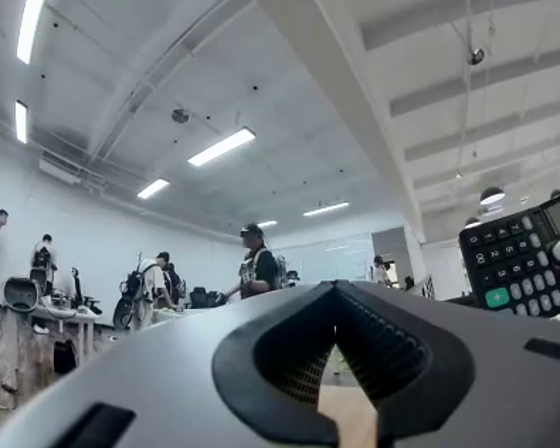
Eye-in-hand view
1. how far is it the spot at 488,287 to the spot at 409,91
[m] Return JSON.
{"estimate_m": 3.80}
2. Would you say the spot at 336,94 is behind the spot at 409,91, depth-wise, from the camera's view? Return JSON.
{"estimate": false}
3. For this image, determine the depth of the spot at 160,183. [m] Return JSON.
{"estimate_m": 3.97}
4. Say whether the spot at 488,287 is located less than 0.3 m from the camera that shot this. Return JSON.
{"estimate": true}
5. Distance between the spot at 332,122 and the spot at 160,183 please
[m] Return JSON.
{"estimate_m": 3.41}
